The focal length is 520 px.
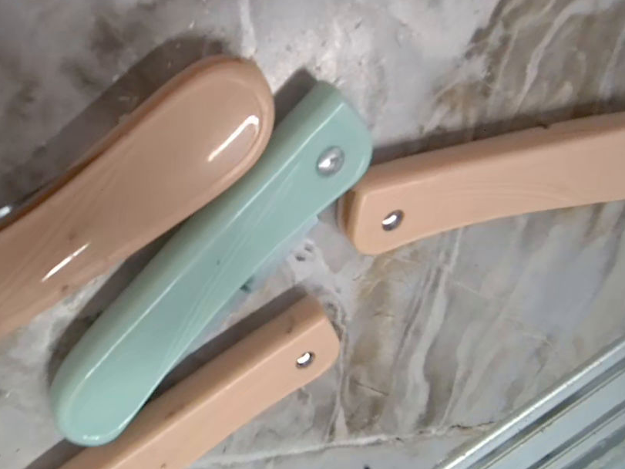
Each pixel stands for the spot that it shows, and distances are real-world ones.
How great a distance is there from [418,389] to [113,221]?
126 mm

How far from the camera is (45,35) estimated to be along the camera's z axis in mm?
82

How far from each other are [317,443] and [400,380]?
0.033 metres

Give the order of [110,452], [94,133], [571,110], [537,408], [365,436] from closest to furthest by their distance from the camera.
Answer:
[94,133], [110,452], [571,110], [365,436], [537,408]

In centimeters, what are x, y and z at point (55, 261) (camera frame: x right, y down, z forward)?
(-4.9, 0.5, 9.2)

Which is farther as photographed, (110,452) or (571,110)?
(571,110)

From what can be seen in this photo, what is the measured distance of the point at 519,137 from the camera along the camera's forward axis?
0.461 ft

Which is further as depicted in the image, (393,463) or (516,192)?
(393,463)

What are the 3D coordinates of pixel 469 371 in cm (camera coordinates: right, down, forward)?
(5.0, 4.3, 19.4)

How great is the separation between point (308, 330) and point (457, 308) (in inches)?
2.28

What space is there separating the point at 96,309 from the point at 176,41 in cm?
6.0

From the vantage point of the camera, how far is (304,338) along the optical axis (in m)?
0.136

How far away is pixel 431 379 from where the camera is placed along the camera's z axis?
7.36 inches

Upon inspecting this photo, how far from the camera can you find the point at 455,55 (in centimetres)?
12.7

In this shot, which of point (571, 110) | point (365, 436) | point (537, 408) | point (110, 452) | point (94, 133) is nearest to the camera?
point (94, 133)

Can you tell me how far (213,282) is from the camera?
0.375 ft

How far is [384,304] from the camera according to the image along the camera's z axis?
0.518 ft

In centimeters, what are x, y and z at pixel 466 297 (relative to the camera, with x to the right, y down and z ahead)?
(4.4, 1.8, 17.3)

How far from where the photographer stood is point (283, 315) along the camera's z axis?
0.452 feet

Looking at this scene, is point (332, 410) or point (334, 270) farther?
point (332, 410)

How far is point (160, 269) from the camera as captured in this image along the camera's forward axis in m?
0.108

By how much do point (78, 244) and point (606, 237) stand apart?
0.542ft

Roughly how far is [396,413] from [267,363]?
0.228 ft
